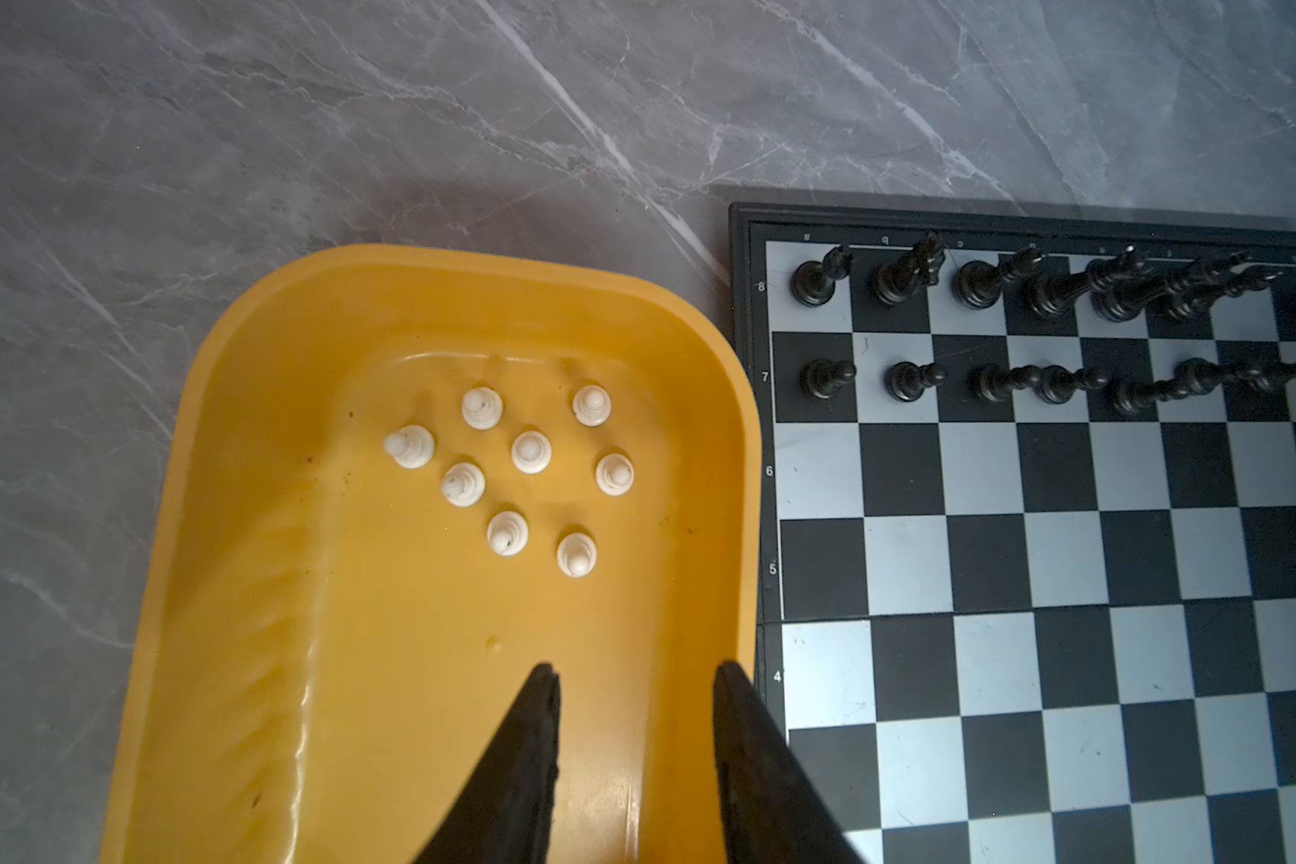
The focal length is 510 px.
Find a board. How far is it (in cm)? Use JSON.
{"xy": [1069, 636], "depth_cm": 20.8}
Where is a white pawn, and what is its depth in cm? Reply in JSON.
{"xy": [482, 407], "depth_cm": 20.1}
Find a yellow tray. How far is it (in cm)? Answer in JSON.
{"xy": [347, 636], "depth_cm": 19.1}
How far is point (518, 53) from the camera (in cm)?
23.1
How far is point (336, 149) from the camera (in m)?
0.216
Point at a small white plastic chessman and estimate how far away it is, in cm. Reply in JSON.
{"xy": [412, 442], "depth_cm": 19.7}
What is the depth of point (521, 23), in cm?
23.3
